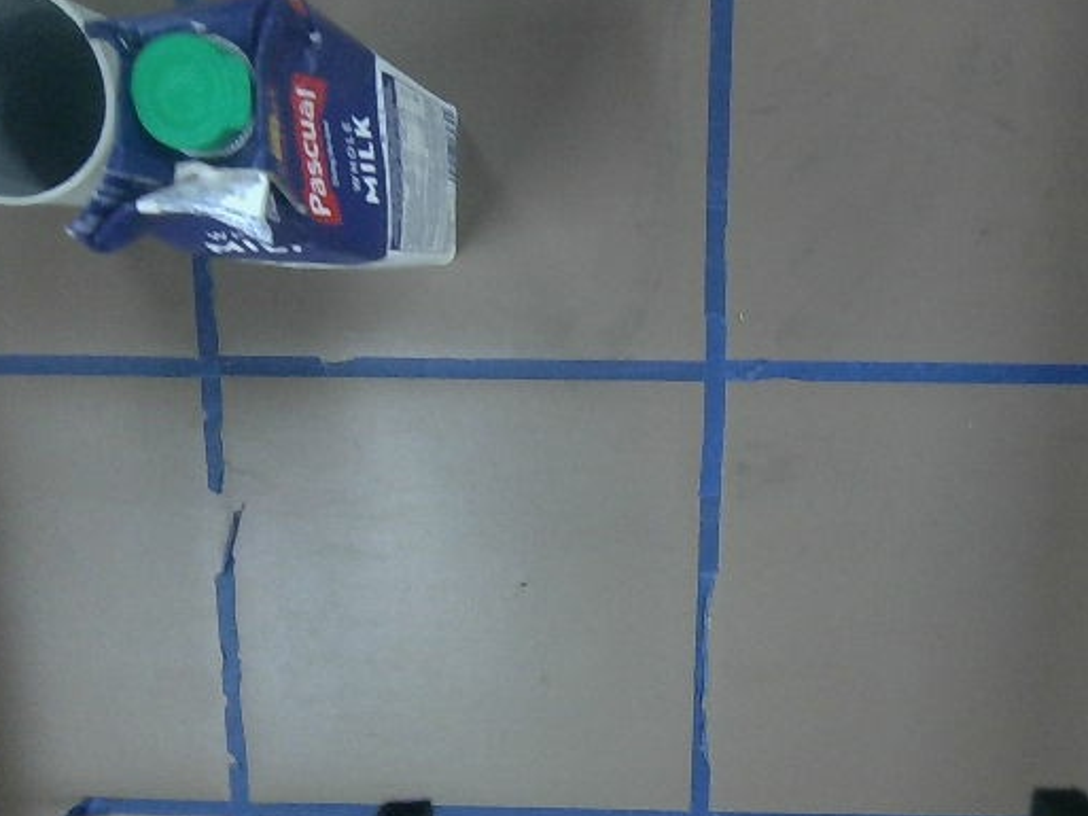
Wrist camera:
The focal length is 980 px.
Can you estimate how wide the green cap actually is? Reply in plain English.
The real-world width of the green cap is close to 3.3 cm.
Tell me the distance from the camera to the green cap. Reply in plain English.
The image puts the green cap at a depth of 26.5 cm.
